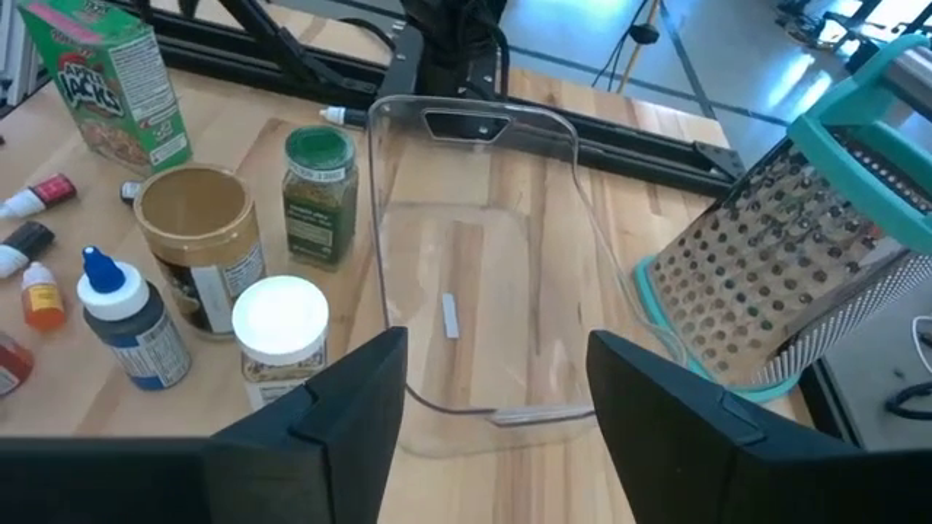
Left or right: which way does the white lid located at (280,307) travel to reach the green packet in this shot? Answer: left
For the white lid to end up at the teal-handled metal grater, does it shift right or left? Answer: right
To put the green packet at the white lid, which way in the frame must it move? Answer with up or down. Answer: down
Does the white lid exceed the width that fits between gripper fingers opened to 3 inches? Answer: no
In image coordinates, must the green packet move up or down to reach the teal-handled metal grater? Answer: down
